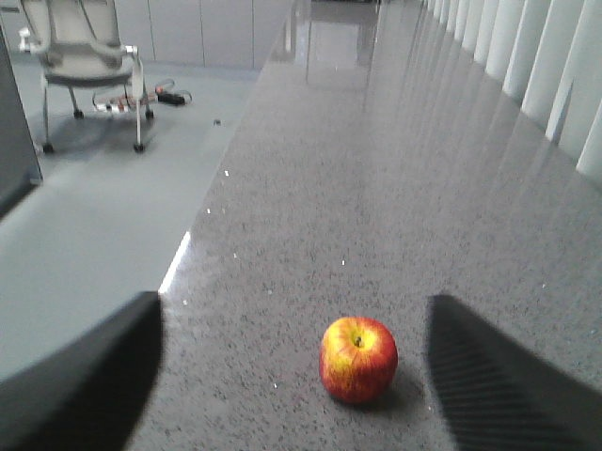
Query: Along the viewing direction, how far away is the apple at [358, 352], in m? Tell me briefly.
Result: Roughly 0.401 meters.
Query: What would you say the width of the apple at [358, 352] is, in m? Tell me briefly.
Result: That'd be about 0.068 meters.
